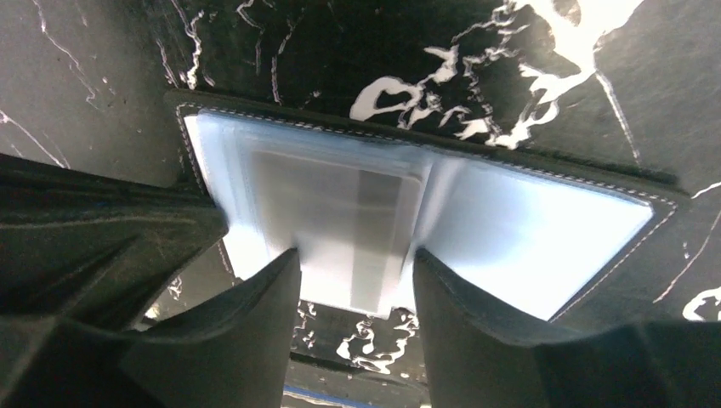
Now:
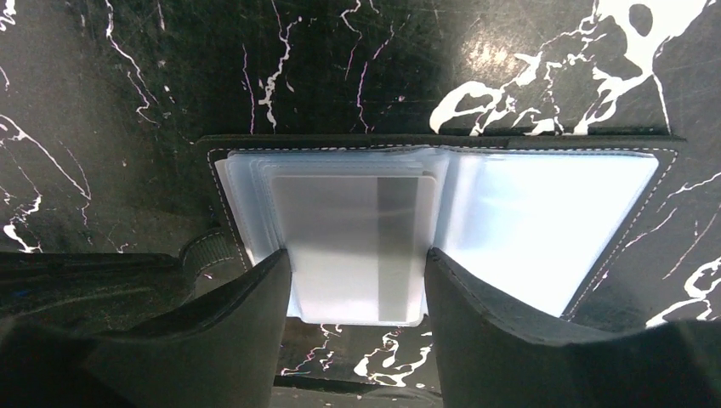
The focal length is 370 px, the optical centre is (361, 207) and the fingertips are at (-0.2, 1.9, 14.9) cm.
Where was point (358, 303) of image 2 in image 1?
[331, 288]
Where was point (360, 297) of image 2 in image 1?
[333, 283]
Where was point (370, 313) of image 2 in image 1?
[342, 299]
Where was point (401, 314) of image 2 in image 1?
[373, 305]
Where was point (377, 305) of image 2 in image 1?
[349, 293]
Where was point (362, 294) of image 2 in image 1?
[336, 280]
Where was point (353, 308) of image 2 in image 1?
[325, 292]
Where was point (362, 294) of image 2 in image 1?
[336, 280]
